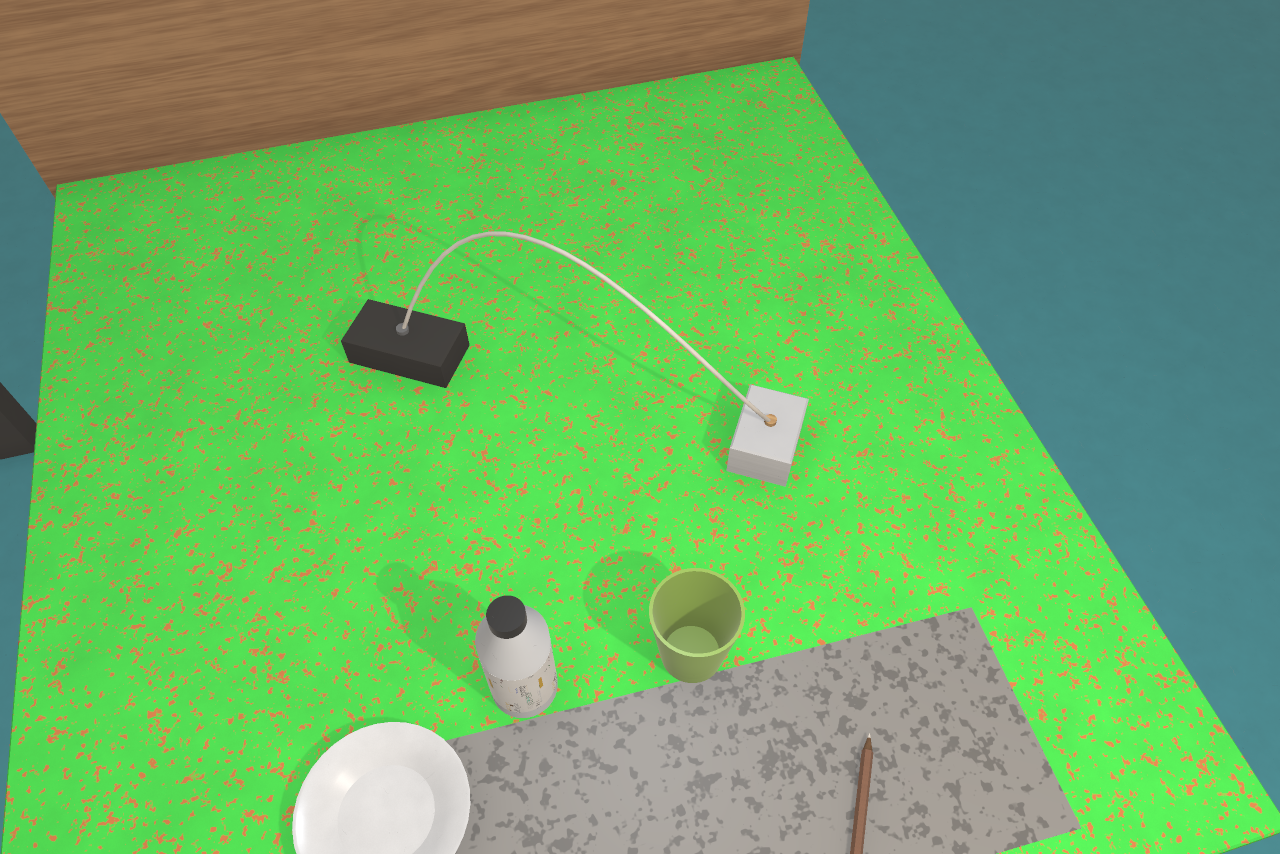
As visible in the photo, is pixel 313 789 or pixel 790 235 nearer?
pixel 313 789

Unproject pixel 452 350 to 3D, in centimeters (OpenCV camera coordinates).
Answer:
(-20.1, -8.2, 103.1)

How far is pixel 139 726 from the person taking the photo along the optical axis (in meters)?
0.831

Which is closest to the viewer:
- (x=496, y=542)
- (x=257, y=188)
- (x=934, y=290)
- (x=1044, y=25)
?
(x=496, y=542)

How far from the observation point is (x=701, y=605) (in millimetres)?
855

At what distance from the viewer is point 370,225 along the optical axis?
3.901 feet

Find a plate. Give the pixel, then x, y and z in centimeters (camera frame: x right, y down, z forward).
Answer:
[384,795], at (-21.1, 30.4, 79.5)

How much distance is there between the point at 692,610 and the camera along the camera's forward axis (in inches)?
33.98

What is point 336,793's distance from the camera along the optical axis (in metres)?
0.792

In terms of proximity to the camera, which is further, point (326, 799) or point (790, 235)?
point (790, 235)

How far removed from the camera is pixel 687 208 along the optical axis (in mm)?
1210

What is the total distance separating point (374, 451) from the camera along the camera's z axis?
996 millimetres

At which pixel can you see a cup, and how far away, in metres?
[695,622], 0.877 metres

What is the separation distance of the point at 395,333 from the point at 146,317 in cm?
30.9

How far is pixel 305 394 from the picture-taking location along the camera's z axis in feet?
3.406

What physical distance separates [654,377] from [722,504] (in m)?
0.174

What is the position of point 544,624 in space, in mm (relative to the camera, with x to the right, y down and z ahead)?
(-76, 158, 769)

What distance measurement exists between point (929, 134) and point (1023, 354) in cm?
71.7

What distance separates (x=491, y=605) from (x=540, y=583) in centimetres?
18.0
